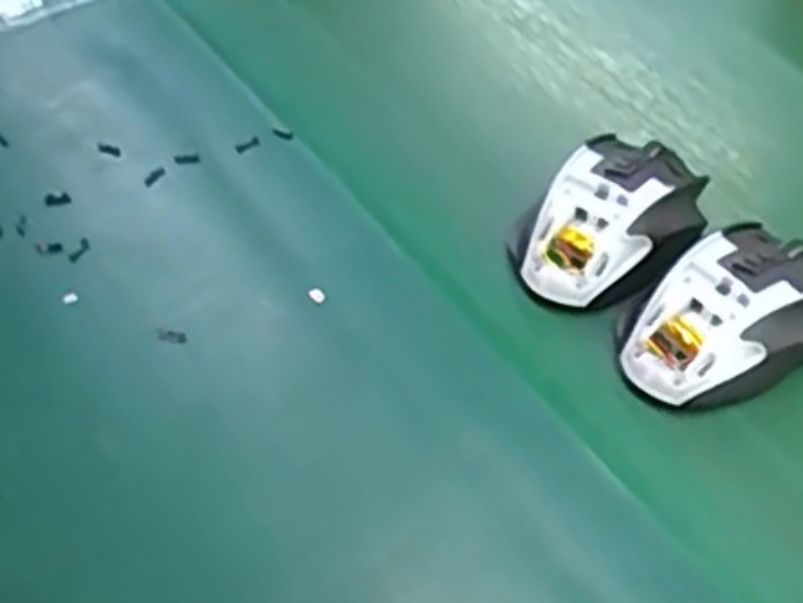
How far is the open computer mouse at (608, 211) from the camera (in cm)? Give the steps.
Endpoints: (668, 147), (548, 304)
Real span ~ 9.9 cm
Apparent span = sqrt((668 - 548)**2 + (304 - 147)**2) = 198 px
Focal length ~ 1070 px
Depth = focal length * real span / apparent span = 1070 * 9.9 / 198 = 53.5 cm
